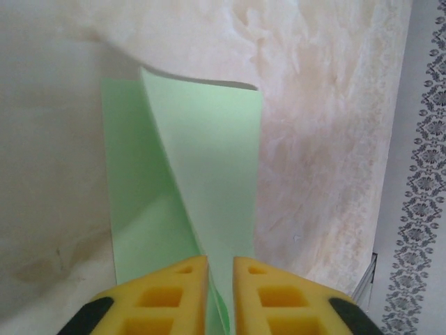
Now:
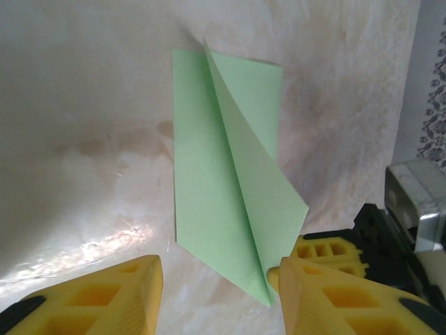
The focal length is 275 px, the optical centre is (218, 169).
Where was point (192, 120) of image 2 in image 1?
[166, 206]
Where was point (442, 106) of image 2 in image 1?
[430, 135]
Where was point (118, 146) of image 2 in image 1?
[72, 260]
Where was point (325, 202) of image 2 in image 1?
[316, 249]
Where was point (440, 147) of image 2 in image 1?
[429, 176]
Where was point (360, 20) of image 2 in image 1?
[351, 62]
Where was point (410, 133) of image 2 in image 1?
[399, 161]
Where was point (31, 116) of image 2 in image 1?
out of view
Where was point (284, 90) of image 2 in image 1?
[273, 148]
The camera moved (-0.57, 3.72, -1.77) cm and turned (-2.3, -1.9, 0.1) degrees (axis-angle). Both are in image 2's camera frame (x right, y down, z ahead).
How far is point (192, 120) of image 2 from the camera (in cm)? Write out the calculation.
In image 1: (166, 206)
Lens distortion: small
With the camera's turn undone = (166, 206) rotated by (2.3, 1.9, -0.1) degrees = (176, 195)
Parallax in y = 195 - 120 = 75 px
Pixels from centre = 195 - 169 = 26 px
Depth = (focal length × move down - pixels from centre × move ahead) / parallax = (275 × 3.72 - 26 × (-1.77)) / 75 = (1023 - (-46.02)) / 75 = 1069.02 / 75 = 14.3 cm
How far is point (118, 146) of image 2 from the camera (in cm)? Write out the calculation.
In image 1: (72, 260)
Lens distortion: small
With the camera's turn undone = (72, 260) rotated by (2.3, 1.9, -0.1) degrees = (85, 247)
Parallax in y = 247 - 146 = 101 px
Pixels from centre = 247 - 169 = 78 px
Depth = (focal length × move down - pixels from centre × move ahead) / parallax = (275 × 3.72 - 78 × (-1.77)) / 101 = (1023 - (-138.06)) / 101 = 1161.06 / 101 = 11.5 cm
